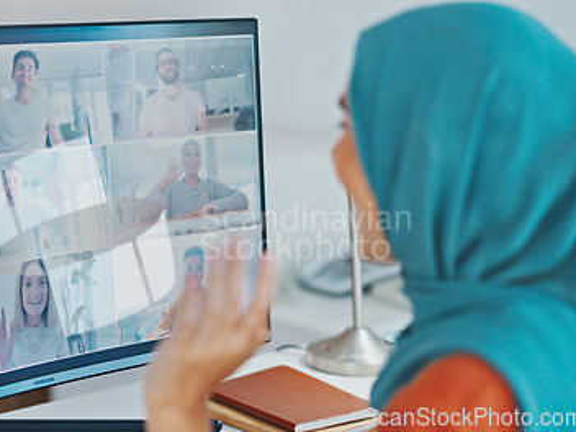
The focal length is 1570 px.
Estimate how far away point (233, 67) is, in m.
1.883
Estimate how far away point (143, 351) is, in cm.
186.5
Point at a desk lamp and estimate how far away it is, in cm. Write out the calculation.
Pixel: (354, 337)
Opposite edges: (347, 373), (351, 197)
Size in the image = sqrt((351 - 347)^2 + (373 - 197)^2) = 176 px
Actual size ≈ 24.0 cm
Depth = focal length * actual size / size in the image = 1570 * 24.0 / 176 = 214.1 cm
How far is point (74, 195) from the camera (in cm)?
178.2
